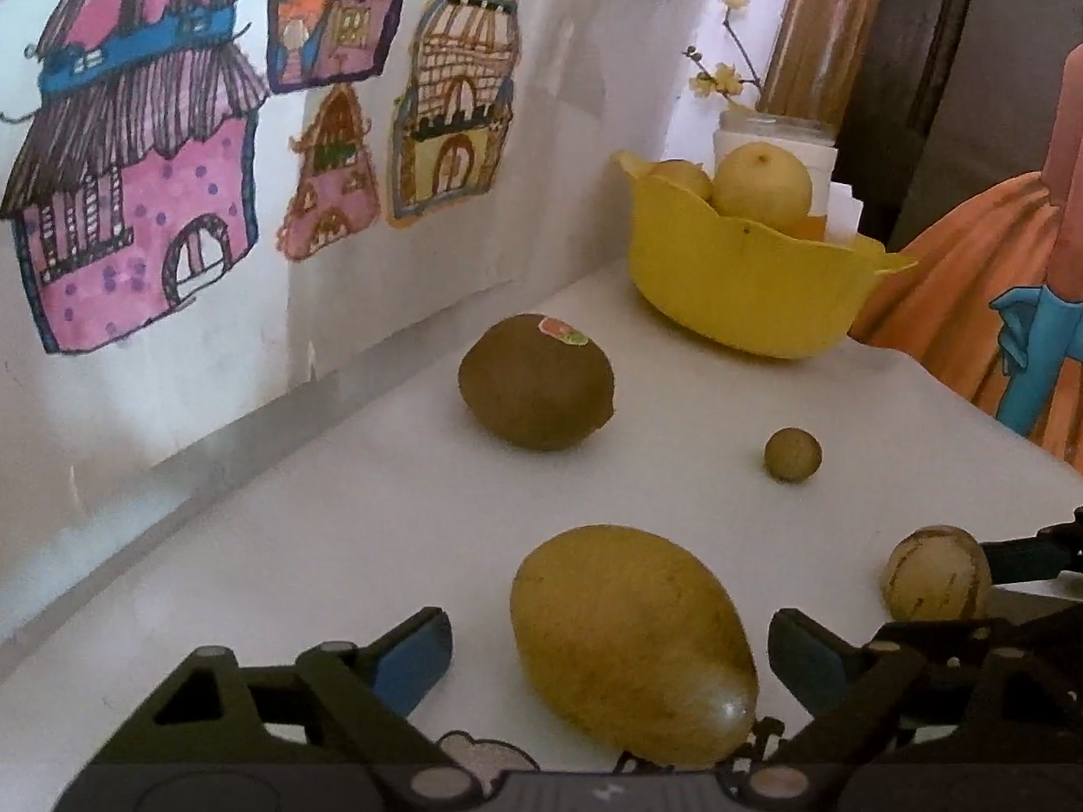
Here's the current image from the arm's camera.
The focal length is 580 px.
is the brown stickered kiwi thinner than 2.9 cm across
No.

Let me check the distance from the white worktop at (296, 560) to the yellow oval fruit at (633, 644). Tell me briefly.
~11.5 cm

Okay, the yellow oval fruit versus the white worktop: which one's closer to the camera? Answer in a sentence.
The nearer one is the yellow oval fruit.

